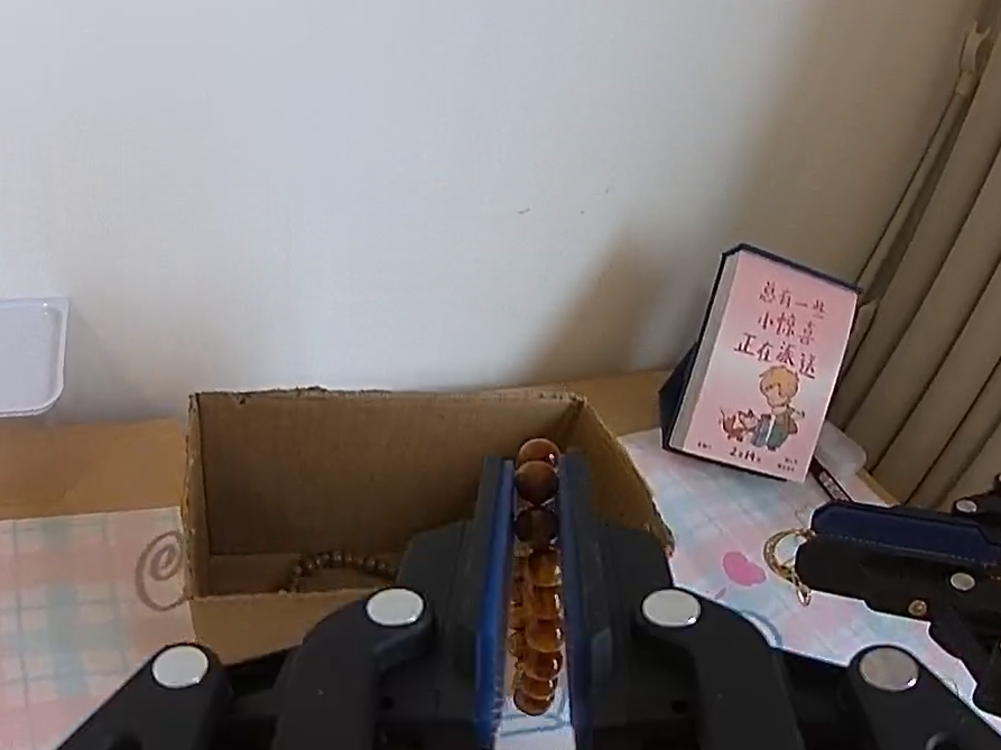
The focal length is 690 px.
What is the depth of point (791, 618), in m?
0.379
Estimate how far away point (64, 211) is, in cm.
30.0
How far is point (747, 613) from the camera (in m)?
0.375
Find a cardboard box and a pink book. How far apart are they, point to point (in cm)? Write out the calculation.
Cardboard box: pixel (288, 472), depth ~ 28.2 cm
Pink book: pixel (750, 397), depth ~ 46.9 cm
Gap in the image plane ~ 25.8 cm
Depth gap = 46.9 - 28.2 = 18.7 cm
Straight-line distance = sqrt(gap in the image plane**2 + depth gap**2) = sqrt(25.8**2 + 18.7**2) = 31.9 cm
